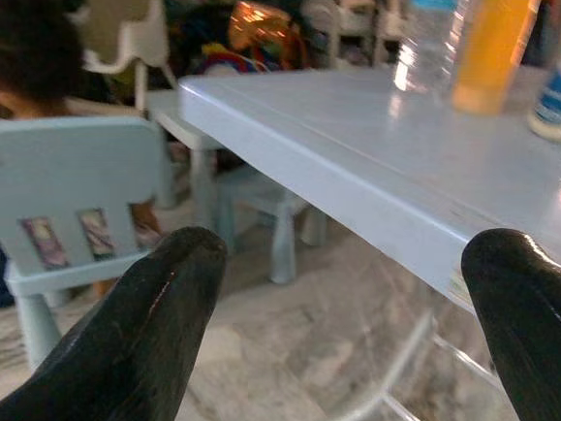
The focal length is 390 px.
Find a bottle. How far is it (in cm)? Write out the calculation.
Pixel: (505, 18)
Edges: (468, 43), (519, 60)
Span in the image = √((519 - 468)² + (60 - 43)²) = 54 px
True span ≈ 5.7 cm
Depth = focal length · true span / span in the image = 390 · 5.7 / 54 = 41.2 cm
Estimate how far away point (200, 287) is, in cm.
8.7
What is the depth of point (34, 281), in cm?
82.3
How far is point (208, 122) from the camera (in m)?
0.422
